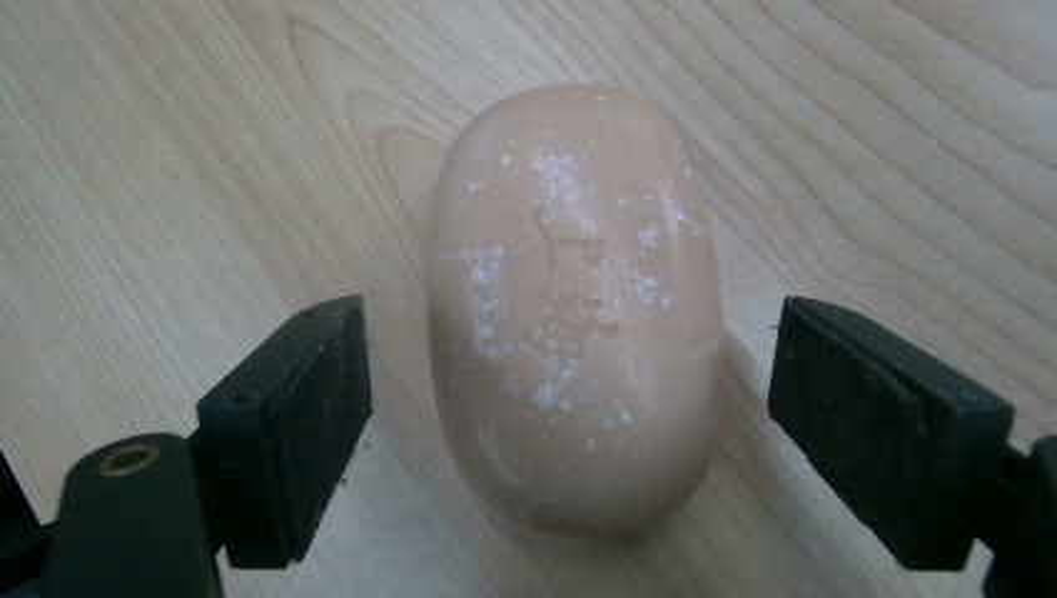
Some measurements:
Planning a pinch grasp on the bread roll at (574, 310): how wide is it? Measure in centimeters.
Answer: The estimated width of the bread roll at (574, 310) is 5.6 cm.
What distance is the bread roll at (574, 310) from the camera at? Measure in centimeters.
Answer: The bread roll at (574, 310) is at a depth of 9.7 cm.
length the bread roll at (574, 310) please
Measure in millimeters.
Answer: In the real world, the longest dimension of the bread roll at (574, 310) is about 89 mm.
